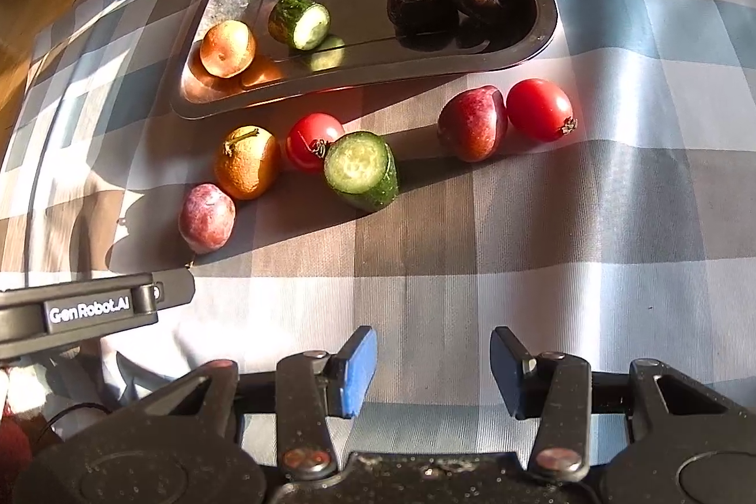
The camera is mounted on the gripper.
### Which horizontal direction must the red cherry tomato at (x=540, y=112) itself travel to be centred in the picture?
Left

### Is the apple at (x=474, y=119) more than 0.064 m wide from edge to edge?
No

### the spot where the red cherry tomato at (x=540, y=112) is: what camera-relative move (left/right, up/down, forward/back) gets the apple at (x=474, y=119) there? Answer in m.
Right by 0.033 m, up by 0.005 m and forward by 0.000 m

